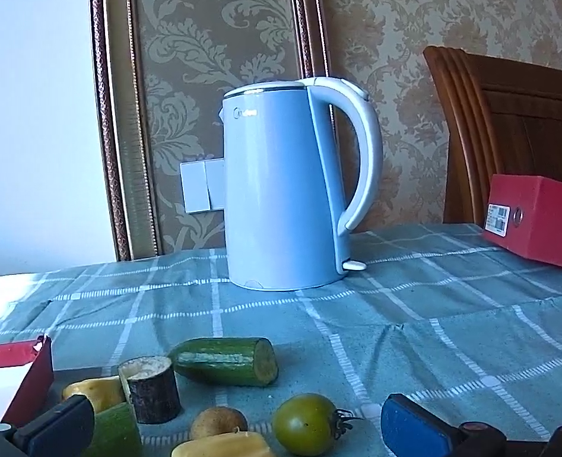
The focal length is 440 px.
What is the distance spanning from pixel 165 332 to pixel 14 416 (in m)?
0.194

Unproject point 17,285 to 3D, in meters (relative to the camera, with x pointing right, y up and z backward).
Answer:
(-0.408, -0.078, -0.601)

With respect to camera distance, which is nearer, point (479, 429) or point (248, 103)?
point (479, 429)

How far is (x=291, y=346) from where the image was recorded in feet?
1.115

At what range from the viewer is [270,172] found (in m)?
0.486

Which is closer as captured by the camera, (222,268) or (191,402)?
(191,402)

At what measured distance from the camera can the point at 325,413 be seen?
211mm

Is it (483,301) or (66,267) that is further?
(66,267)

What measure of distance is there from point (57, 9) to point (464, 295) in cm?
82.1

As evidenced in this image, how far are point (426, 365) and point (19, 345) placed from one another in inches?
12.24

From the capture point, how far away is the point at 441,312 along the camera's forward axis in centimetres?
39.2

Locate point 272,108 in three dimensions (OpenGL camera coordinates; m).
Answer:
(-0.007, 0.132, -0.476)

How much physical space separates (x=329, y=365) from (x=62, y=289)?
16.61 inches

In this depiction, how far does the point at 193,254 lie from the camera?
66.3 centimetres

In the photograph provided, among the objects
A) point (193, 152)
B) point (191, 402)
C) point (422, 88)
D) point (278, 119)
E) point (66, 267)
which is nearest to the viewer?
point (191, 402)

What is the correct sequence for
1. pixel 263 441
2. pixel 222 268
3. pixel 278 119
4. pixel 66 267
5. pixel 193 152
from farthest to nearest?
pixel 193 152, pixel 66 267, pixel 222 268, pixel 278 119, pixel 263 441

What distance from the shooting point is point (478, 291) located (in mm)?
438

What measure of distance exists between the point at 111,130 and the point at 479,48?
806mm

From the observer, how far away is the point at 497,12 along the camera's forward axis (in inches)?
35.22

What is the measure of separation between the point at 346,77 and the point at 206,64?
0.276 metres

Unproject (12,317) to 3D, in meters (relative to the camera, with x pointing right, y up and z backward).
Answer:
(-0.322, -0.099, -0.458)

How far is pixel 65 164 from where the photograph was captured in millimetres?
733

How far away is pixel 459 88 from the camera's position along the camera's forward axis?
81.1cm
